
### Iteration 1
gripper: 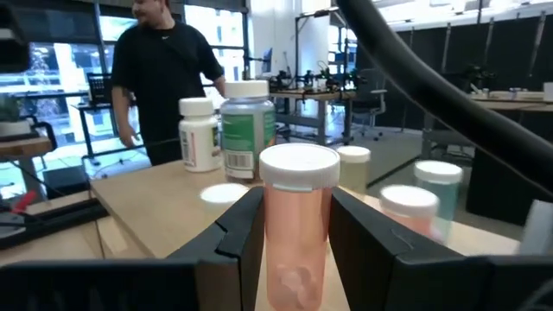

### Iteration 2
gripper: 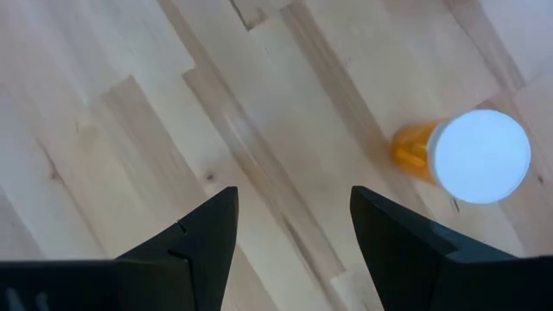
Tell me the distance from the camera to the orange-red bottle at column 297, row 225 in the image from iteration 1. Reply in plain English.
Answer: The depth of the orange-red bottle at column 297, row 225 in the image from iteration 1 is 9 cm.
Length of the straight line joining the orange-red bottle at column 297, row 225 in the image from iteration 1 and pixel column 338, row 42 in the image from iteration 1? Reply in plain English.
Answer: The vector from the orange-red bottle at column 297, row 225 in the image from iteration 1 to pixel column 338, row 42 in the image from iteration 1 has a length of 494 cm.
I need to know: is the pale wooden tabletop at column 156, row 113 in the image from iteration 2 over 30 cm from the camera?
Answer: no
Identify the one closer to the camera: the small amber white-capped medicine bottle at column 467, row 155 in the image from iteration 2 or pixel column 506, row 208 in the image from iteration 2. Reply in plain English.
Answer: Comparing the small amber white-capped medicine bottle at column 467, row 155 in the image from iteration 2 and pixel column 506, row 208 in the image from iteration 2, the smaller distance from the camera belongs to the small amber white-capped medicine bottle at column 467, row 155 in the image from iteration 2.
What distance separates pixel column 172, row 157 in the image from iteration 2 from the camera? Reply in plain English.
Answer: In camera coordinates, pixel column 172, row 157 in the image from iteration 2 has a depth of 20 cm.
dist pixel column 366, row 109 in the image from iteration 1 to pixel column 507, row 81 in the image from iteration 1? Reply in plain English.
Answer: Measured in 3D, the distance from pixel column 366, row 109 in the image from iteration 1 to pixel column 507, row 81 in the image from iteration 1 is 175 cm.
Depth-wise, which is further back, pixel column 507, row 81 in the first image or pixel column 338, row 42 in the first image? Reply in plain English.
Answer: Out of pixel column 507, row 81 in the first image and pixel column 338, row 42 in the first image, the one further from the camera is pixel column 338, row 42 in the first image.
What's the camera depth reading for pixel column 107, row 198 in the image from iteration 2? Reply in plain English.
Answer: Measured from the camera, pixel column 107, row 198 in the image from iteration 2 is 21 cm away.
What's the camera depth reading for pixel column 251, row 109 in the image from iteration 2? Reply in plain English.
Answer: By my estimate, pixel column 251, row 109 in the image from iteration 2 is 20 cm from the camera.
